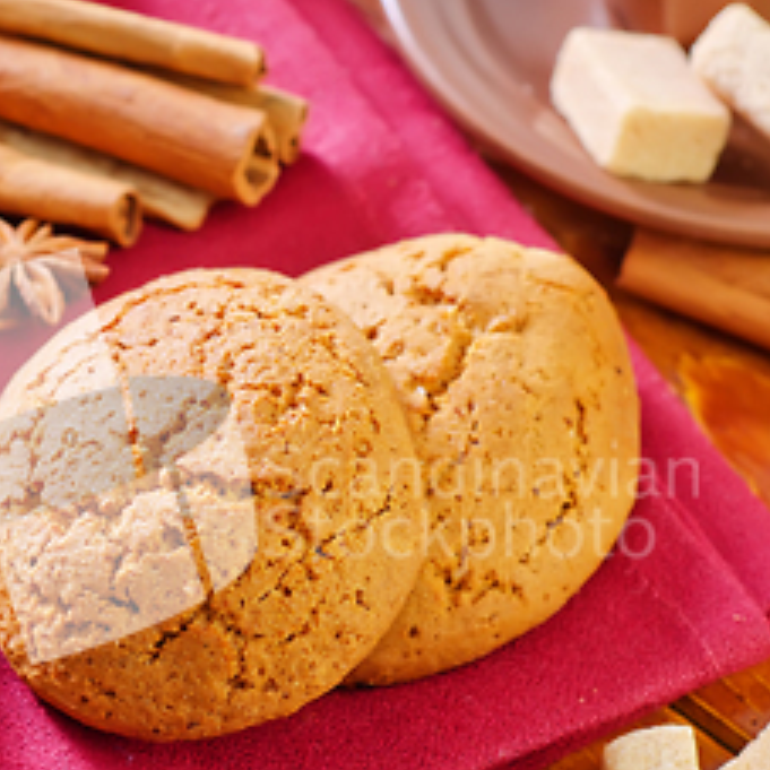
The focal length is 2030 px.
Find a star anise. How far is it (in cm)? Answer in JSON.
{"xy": [15, 273], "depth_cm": 27.6}
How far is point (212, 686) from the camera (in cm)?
23.7
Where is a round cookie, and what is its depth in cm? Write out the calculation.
Location: (195, 507)
Edges: (59, 707), (334, 310)
Apparent size = sqrt((334 - 59)^2 + (707 - 310)^2) = 483 px
Actual size ≈ 5.7 cm
Distance from the camera = focal length * actual size / apparent size = 2030 * 5.7 / 483 = 24.0 cm
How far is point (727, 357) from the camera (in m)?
0.291
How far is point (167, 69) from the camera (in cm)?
29.8
